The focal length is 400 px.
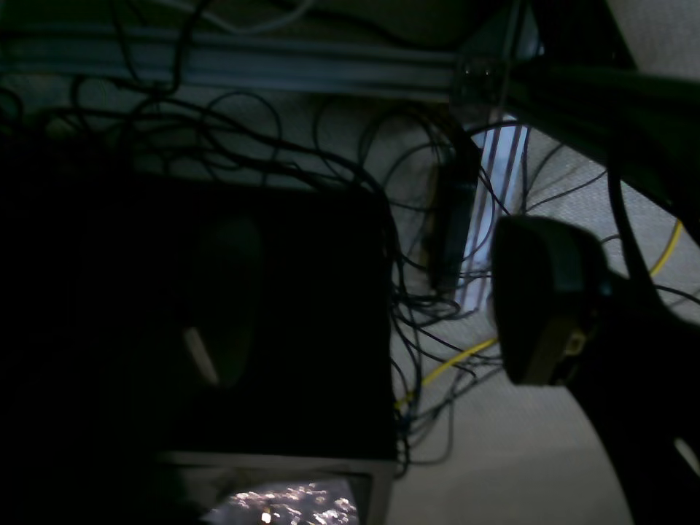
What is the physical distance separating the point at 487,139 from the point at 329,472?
13.07 inches

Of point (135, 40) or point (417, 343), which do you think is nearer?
point (135, 40)

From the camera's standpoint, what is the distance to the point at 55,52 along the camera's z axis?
0.37 meters

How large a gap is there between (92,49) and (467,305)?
0.46m

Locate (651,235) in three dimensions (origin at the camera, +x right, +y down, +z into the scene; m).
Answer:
(0.378, -0.035, 0.461)

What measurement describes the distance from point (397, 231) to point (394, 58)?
0.18 metres

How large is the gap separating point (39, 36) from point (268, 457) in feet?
1.33

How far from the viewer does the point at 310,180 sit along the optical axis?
440 mm

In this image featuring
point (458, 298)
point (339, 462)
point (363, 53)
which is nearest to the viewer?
point (339, 462)

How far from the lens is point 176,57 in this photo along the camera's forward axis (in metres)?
0.36

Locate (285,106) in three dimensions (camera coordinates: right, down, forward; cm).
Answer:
(-6.3, -15.7, 40.8)

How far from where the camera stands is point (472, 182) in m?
0.41

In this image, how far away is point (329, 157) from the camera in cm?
42.7

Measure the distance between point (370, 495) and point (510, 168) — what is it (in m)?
0.33

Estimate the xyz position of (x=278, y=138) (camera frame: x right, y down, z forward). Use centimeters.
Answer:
(-7.2, -12.9, 42.4)

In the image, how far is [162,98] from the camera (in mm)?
408

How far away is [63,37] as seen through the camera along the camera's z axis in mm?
366

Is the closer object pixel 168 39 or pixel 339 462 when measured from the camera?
pixel 339 462

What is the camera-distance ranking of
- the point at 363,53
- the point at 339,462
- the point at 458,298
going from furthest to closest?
the point at 458,298, the point at 363,53, the point at 339,462

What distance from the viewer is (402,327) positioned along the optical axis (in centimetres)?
51.2

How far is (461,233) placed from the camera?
1.432ft

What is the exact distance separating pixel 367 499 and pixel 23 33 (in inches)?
18.30
